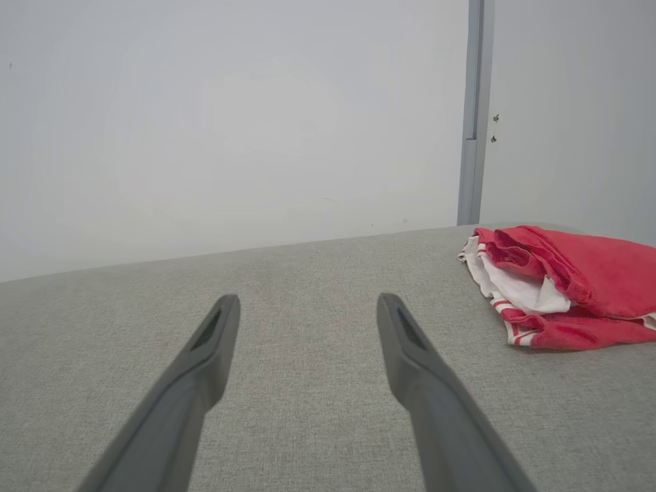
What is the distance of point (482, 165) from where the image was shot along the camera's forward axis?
673 mm

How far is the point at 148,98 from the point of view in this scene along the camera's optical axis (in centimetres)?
56.4

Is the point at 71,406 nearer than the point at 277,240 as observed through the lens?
Yes

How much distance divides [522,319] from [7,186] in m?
0.882

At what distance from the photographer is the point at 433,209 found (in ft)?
2.263

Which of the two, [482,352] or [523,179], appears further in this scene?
[523,179]

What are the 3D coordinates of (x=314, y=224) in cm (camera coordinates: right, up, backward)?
(-2.8, 4.3, -68.8)

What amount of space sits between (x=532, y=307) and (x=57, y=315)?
0.501 meters

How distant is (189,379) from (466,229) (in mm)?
472

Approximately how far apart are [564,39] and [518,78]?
0.304ft

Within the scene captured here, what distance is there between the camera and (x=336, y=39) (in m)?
0.549

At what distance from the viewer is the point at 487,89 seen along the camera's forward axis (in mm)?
613

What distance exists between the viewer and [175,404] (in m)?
0.065

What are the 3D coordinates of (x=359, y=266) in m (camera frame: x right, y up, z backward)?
(0.036, -0.025, -0.403)

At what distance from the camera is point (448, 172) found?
0.660 meters

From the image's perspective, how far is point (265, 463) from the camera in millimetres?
209

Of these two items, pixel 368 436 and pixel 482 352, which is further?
pixel 482 352
